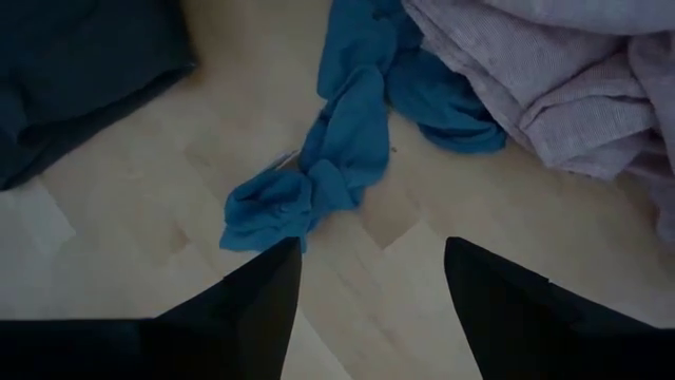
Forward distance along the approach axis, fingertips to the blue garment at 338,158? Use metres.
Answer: 0.164 metres
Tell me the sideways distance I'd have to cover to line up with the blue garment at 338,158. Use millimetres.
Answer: Left 13 millimetres
